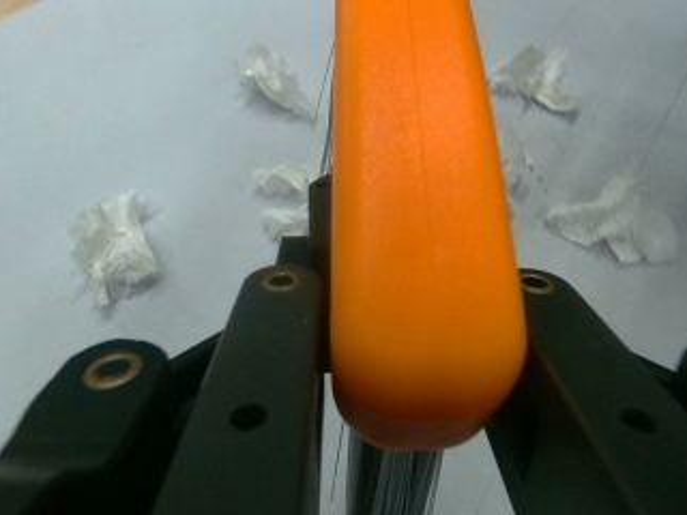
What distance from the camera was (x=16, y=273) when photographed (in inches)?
8.18

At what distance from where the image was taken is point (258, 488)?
46mm

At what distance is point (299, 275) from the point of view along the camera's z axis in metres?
0.087

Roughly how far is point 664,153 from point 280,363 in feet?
0.978

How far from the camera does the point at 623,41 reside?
33.2 centimetres

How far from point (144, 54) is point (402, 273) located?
0.293 m

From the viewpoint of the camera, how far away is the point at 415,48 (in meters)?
0.085

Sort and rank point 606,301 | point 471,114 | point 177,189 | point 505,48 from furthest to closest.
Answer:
point 505,48 > point 177,189 > point 606,301 > point 471,114

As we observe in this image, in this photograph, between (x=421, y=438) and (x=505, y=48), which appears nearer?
(x=421, y=438)

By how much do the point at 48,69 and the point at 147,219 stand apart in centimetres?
13.7

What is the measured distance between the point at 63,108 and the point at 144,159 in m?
0.066

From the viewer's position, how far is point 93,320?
0.198 metres

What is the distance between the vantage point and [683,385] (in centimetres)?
6.6

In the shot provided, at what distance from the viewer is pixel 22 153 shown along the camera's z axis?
24.5 centimetres

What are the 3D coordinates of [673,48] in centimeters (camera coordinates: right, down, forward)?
(23.9, -15.2, 33.1)

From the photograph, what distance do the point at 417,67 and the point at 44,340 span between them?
18.9 centimetres

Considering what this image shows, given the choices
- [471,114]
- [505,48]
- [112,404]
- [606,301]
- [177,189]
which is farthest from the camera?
[505,48]

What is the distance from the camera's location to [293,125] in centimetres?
26.7

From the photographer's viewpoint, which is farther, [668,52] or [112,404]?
[668,52]

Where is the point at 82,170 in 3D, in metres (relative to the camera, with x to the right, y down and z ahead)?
(-0.135, -0.045, 0.241)

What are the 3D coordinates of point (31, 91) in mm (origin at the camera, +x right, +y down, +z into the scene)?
(-182, -97, 269)
